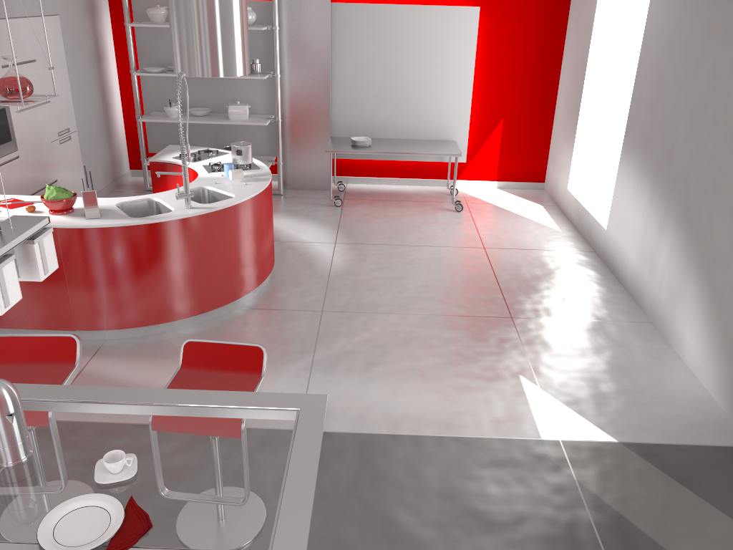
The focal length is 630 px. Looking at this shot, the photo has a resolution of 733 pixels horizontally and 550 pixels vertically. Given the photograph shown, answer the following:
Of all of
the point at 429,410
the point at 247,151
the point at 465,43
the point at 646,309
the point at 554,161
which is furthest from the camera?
the point at 554,161

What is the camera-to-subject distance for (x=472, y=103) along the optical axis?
26.1 ft

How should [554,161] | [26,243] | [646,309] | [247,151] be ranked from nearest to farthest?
[26,243] → [646,309] → [247,151] → [554,161]

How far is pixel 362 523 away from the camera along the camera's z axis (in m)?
3.03

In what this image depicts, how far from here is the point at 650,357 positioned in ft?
14.8

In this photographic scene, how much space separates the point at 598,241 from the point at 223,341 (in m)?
4.53

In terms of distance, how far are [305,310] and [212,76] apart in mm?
2059

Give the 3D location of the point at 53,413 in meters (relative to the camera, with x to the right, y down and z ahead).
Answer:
(-1.05, 0.47, 2.13)

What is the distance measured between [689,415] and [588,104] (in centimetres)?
413

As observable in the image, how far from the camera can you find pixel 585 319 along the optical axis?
198 inches

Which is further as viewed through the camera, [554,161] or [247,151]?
[554,161]

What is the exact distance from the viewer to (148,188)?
25.8 ft

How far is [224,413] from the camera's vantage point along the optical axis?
7.08 feet

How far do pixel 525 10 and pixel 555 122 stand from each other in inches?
54.8

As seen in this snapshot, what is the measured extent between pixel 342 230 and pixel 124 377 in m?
3.14

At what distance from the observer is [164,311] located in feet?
15.0

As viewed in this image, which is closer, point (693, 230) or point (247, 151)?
point (693, 230)

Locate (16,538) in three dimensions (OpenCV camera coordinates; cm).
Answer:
(-91, 68, 165)

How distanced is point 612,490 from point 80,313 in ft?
11.6

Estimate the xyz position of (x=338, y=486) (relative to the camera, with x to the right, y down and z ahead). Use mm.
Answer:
(-141, 1085, 3257)

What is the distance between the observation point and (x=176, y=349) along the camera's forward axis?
4.44 meters

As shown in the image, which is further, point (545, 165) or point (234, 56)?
point (545, 165)

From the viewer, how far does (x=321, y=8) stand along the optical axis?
722 cm
